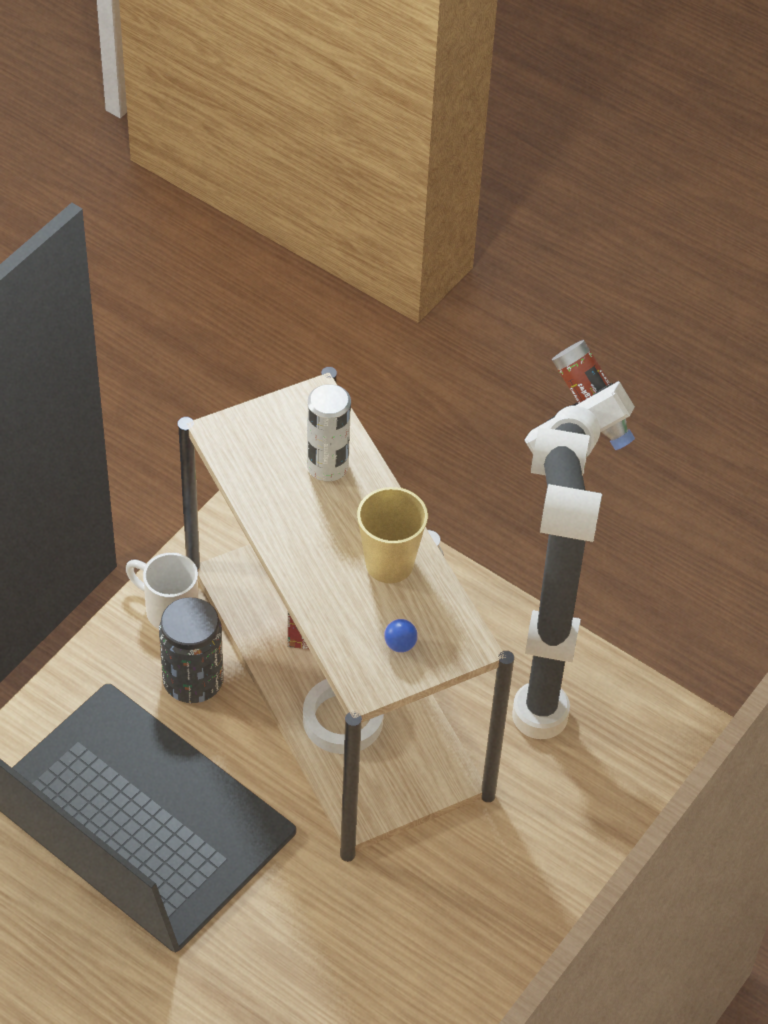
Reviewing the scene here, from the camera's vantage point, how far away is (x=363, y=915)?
2997mm

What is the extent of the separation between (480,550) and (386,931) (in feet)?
4.046

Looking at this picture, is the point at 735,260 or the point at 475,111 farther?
the point at 735,260

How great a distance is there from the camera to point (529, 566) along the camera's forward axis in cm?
410.1

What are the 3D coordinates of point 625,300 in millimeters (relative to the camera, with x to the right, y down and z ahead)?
(453, -397, 4481)

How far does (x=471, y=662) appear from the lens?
2841 millimetres

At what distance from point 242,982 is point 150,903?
18.4 cm

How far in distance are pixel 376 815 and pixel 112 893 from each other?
35.5 centimetres

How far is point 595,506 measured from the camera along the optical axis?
2.698 metres

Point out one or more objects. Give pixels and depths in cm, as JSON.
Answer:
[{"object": "cup", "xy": [391, 532], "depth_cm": 292.1}, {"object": "jar", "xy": [191, 650], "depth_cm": 307.9}]

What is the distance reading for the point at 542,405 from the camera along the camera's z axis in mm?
4319

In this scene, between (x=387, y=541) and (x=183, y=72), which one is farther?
(x=183, y=72)

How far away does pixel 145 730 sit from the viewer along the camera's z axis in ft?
10.289

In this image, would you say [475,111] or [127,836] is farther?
[475,111]

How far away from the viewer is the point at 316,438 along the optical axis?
293.1 centimetres

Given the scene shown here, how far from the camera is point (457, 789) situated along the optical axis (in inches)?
121.73

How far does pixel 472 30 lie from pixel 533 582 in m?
0.934

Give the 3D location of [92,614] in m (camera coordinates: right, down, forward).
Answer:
(-0.490, 0.172, 4.011)
